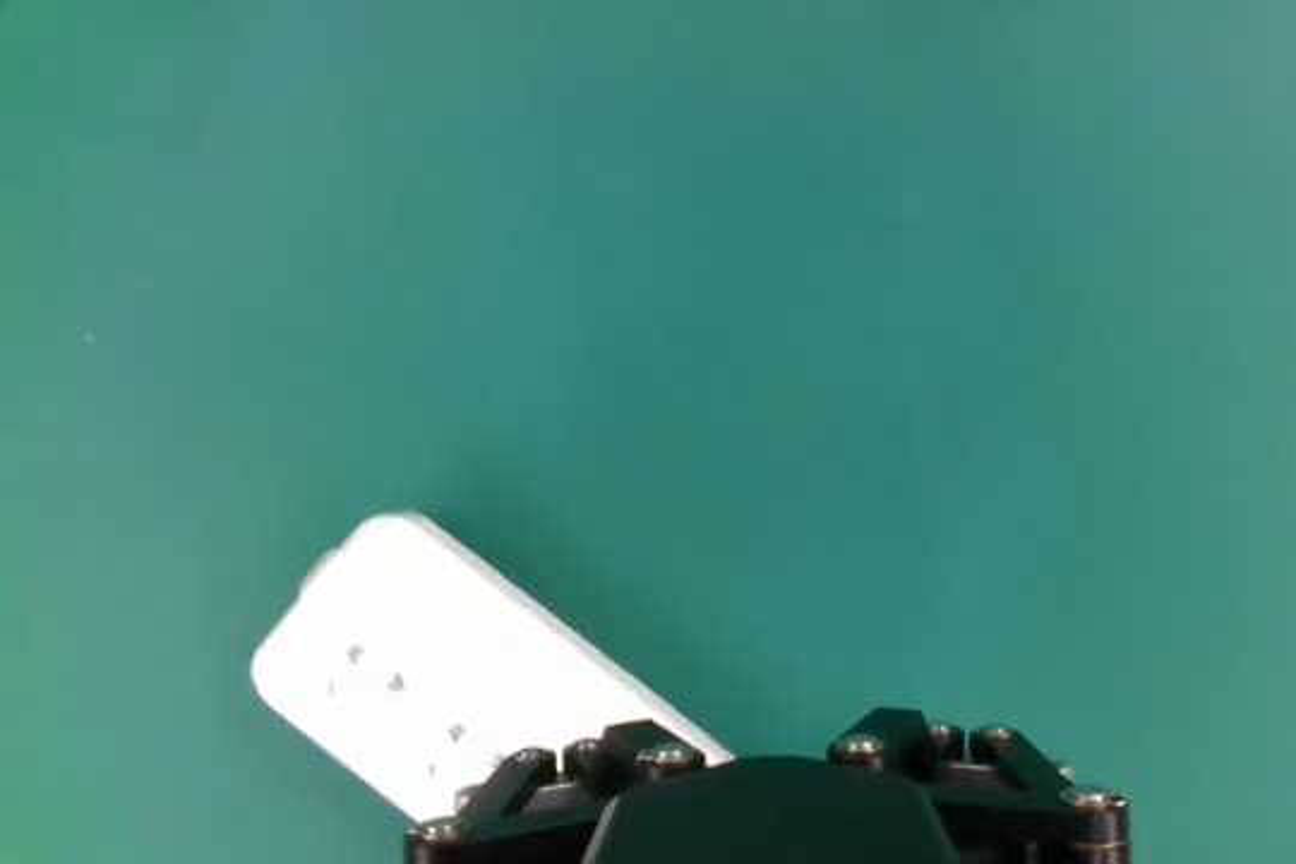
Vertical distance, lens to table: 15.0 inches
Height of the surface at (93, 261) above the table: 0.0 inches
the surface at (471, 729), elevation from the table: 1.0 inches
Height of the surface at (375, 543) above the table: 1.0 inches
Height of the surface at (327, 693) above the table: 0.9 inches
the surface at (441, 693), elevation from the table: 0.9 inches
